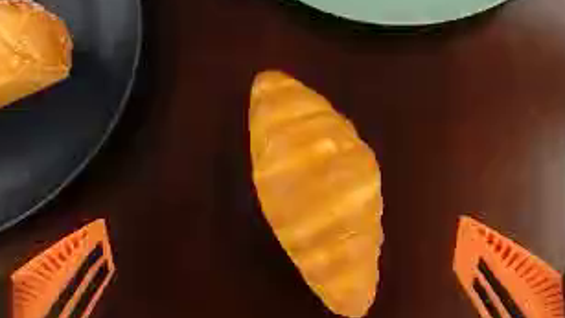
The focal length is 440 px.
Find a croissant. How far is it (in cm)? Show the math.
Position in the image: (315, 173)
Endpoints: (309, 89), (326, 305)
Size in the image = √((326 - 309)² + (305 - 89)²) = 217 px
Actual size ≈ 11.8 cm
Depth = focal length · actual size / size in the image = 440 · 11.8 / 217 = 23.9 cm
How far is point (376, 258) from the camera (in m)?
0.235
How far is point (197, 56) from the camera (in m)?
0.290
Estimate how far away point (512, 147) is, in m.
0.273
